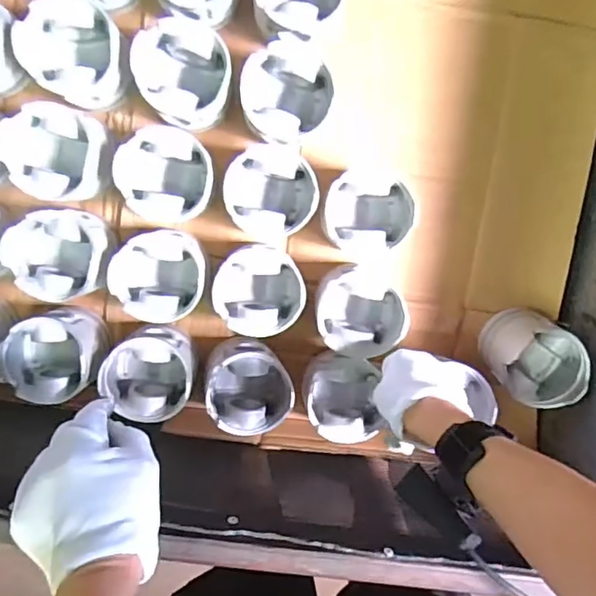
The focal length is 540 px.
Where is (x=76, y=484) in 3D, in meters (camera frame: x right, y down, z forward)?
(-0.152, 0.128, 0.371)

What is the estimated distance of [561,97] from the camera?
0.607 metres

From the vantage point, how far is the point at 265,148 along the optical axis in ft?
1.809

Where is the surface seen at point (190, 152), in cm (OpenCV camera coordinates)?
(-10.9, -14.6, 54.5)

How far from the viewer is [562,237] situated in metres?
0.641

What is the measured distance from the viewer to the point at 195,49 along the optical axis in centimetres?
53.7

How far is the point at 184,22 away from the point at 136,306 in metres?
0.286

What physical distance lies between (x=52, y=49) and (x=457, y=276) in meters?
0.504

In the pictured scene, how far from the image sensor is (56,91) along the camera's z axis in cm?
53.4

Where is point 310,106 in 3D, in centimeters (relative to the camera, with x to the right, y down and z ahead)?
(1.3, -20.6, 58.0)

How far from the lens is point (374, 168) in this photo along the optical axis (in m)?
0.589

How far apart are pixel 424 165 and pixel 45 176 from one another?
1.318ft

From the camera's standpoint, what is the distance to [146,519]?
0.385 m

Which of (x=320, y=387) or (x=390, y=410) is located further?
(x=320, y=387)

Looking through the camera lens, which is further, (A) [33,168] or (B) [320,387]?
(B) [320,387]

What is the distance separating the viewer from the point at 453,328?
0.651m

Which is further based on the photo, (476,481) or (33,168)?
(33,168)

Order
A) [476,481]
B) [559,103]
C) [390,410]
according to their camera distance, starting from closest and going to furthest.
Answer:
[476,481]
[390,410]
[559,103]

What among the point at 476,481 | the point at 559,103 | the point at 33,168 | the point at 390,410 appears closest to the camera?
the point at 476,481

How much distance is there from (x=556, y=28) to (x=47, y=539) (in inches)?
27.05

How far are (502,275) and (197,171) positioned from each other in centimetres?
37.7

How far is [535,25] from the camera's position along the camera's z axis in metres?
0.597

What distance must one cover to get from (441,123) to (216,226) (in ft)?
0.913
